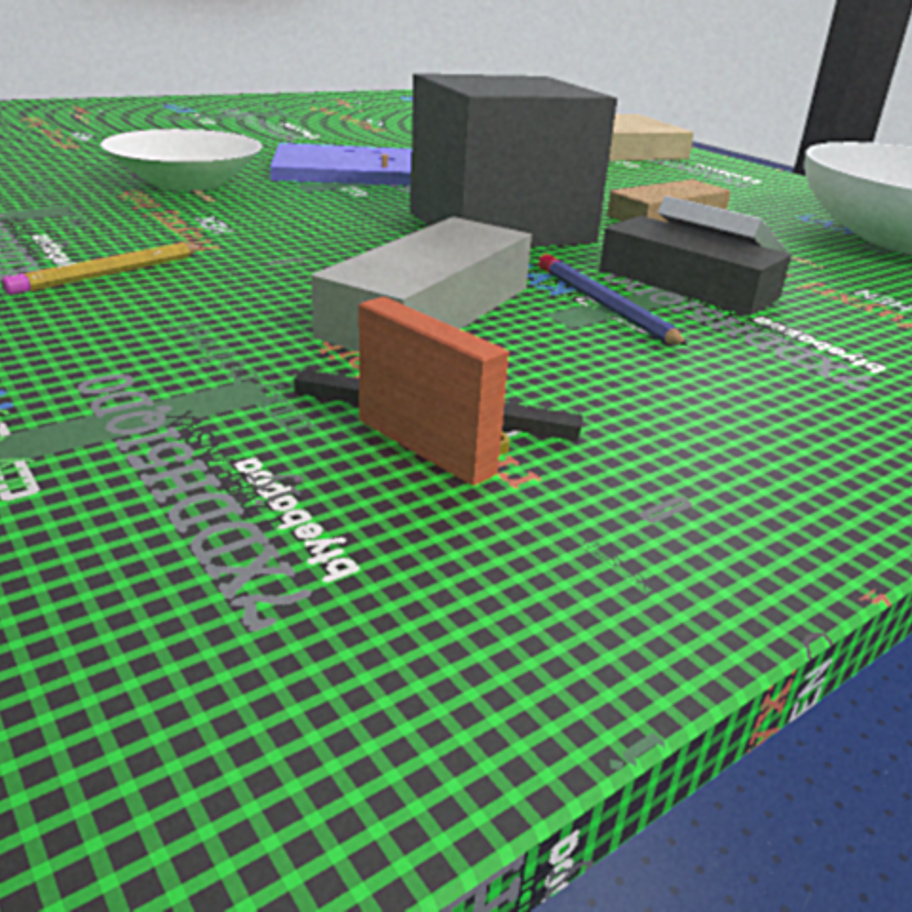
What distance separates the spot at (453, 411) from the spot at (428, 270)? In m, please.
0.128
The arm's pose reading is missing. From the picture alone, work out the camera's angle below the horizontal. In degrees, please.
31
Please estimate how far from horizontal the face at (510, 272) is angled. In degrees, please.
90
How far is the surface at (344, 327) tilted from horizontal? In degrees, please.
90
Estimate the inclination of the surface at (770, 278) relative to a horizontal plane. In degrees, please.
89
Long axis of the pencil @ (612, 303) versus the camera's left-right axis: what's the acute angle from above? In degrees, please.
63
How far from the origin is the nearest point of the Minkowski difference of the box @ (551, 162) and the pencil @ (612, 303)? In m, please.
0.039
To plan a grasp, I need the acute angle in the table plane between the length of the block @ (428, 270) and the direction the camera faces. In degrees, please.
28
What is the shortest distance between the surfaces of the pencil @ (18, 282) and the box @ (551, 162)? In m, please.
0.148
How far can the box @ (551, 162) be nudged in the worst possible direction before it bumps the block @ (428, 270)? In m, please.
0.033
